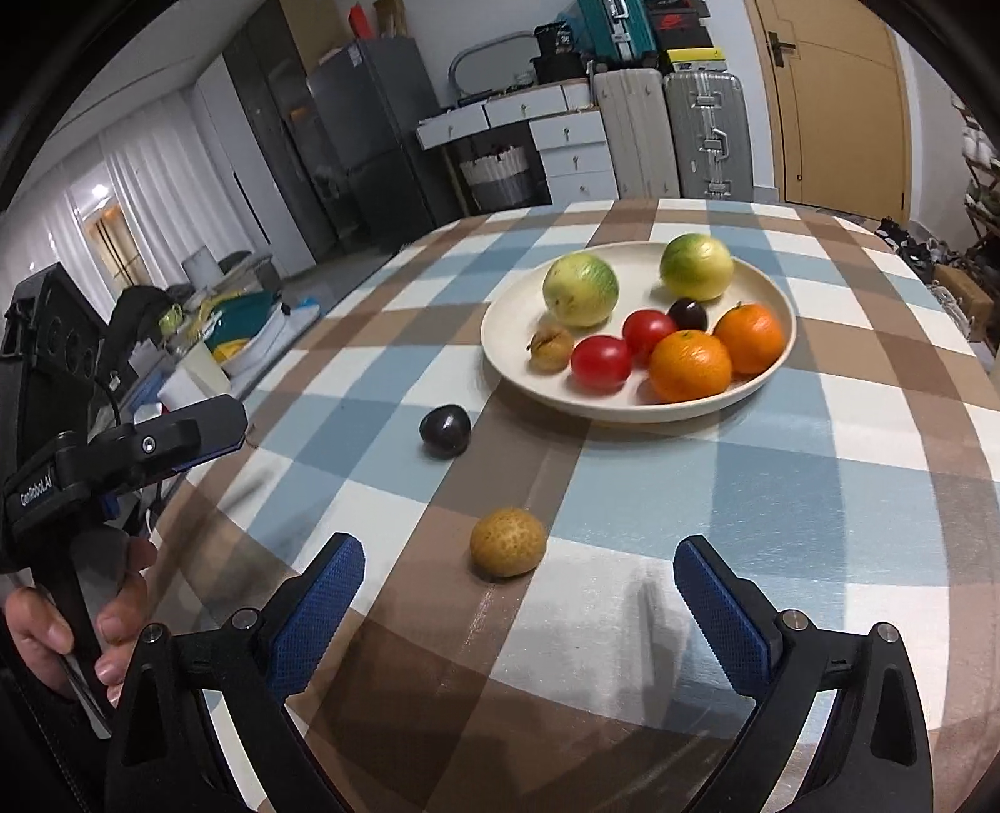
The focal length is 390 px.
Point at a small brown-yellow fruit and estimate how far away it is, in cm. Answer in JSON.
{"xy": [508, 540], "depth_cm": 13.7}
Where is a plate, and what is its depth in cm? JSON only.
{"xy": [512, 320], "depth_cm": 26.2}
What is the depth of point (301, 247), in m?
2.637
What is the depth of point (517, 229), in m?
0.459
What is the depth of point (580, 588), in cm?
14.0
